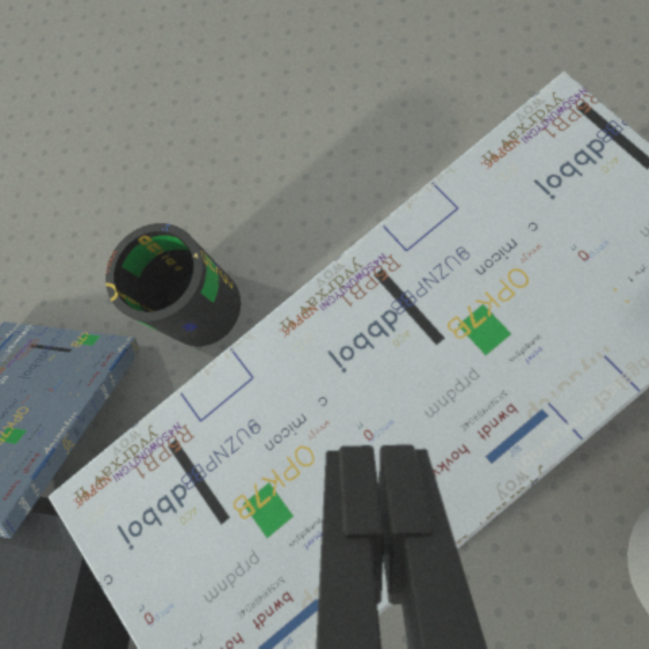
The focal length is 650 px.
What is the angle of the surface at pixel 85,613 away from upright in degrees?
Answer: 0°.
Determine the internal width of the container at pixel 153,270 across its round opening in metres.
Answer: 0.033 m.
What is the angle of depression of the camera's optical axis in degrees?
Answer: 72°.
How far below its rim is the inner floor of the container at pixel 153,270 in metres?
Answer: 0.046 m.
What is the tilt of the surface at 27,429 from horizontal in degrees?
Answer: 36°.
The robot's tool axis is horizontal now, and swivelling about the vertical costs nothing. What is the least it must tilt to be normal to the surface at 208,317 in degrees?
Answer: 1°.
